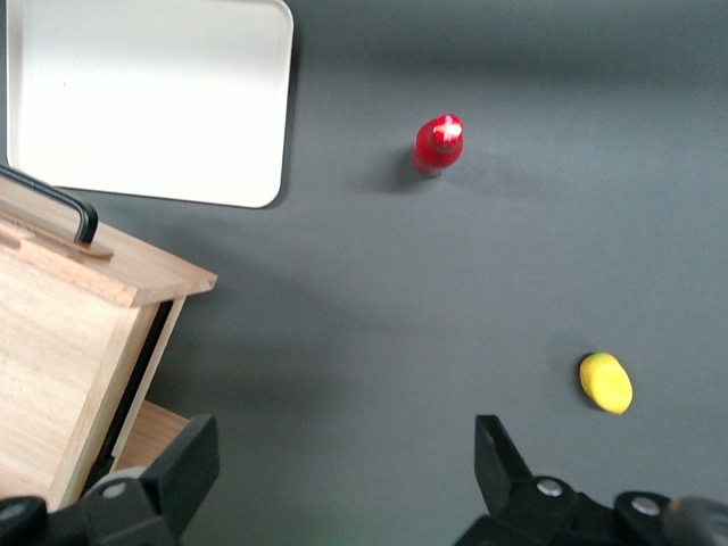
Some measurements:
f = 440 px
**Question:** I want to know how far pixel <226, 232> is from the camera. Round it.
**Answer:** Approximately 0.61 metres

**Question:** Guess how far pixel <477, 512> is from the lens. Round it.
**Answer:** Approximately 0.64 metres

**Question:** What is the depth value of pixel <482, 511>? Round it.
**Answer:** Approximately 0.64 metres

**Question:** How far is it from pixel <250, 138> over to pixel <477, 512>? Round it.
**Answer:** Approximately 0.62 metres

